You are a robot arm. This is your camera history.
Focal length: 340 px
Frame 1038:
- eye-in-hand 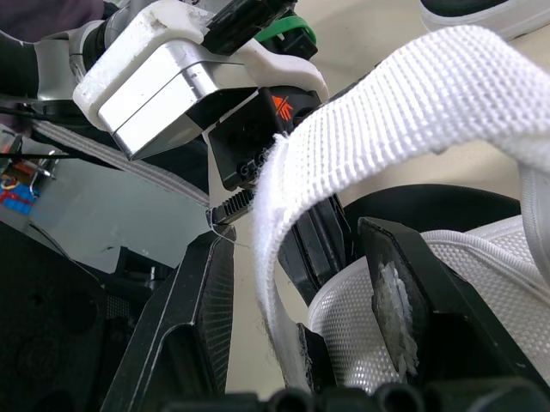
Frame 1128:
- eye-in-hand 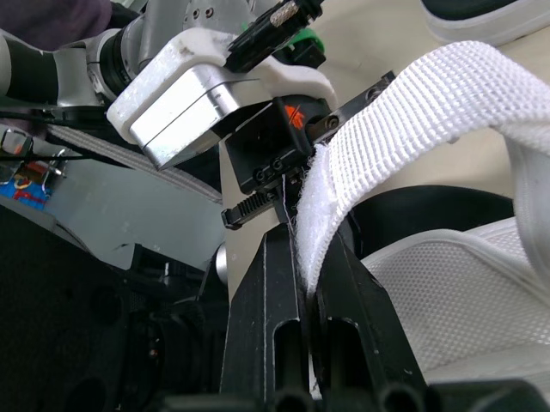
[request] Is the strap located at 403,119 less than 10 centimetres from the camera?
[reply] yep
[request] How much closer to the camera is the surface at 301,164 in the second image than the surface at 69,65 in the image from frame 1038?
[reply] 10.7 centimetres
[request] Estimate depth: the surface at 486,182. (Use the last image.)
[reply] ~15.8 centimetres
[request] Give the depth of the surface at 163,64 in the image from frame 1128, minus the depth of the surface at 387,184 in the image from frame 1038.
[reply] -7.9 centimetres
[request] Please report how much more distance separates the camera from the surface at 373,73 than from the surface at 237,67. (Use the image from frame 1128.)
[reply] ~13.0 centimetres
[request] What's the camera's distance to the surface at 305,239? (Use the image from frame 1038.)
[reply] ~12.7 centimetres
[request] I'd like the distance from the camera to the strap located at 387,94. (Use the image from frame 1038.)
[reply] ~6.3 centimetres
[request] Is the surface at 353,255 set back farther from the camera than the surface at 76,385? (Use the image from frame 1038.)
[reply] nope
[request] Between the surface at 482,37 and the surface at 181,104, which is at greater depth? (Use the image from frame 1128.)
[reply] the surface at 482,37
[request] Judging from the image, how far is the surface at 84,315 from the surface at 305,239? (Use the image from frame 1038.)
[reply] ~19.8 centimetres
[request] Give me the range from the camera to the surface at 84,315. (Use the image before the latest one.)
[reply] ~24.0 centimetres
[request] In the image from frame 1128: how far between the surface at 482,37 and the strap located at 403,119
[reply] ~16.6 centimetres
